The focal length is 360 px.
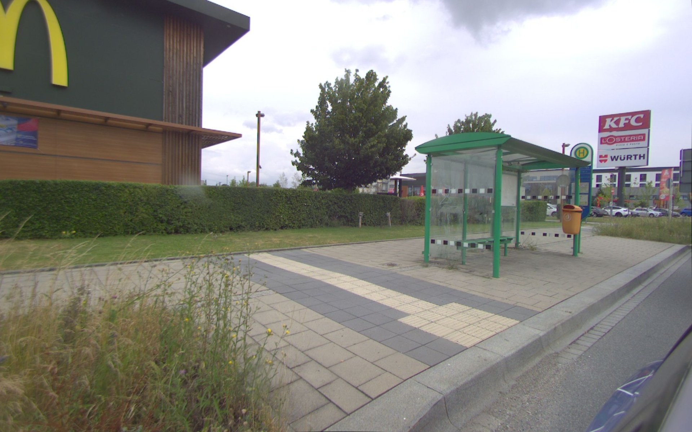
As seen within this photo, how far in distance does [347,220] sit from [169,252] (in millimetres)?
8625

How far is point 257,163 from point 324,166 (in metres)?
6.47

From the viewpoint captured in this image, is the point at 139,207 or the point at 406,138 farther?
the point at 406,138

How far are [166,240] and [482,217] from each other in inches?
689

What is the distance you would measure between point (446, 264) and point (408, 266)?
94 cm

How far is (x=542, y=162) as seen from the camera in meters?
9.92

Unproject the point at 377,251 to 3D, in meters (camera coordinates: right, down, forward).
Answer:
(0.88, 0.92, 8.66)

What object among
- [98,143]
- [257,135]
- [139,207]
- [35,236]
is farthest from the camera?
[257,135]

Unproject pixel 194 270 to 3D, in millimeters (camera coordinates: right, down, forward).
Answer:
(-2423, 930, 5915)

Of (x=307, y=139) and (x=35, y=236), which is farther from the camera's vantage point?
(x=307, y=139)

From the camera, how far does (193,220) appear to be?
10.5m

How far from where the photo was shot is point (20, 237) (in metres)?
8.20

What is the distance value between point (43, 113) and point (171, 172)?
15.4 feet

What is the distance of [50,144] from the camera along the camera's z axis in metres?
13.1

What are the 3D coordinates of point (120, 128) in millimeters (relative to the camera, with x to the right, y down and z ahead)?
(-8921, -3253, 14482)

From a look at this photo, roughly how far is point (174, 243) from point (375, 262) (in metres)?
4.76

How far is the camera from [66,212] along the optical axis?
8.64 metres

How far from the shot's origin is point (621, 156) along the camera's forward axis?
2829 inches

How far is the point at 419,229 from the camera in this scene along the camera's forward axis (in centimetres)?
1407

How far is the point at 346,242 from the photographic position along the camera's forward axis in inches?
381

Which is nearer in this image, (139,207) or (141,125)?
(139,207)

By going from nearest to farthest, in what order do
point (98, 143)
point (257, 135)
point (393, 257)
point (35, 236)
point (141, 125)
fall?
point (393, 257), point (35, 236), point (98, 143), point (141, 125), point (257, 135)

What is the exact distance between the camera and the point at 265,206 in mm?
12023
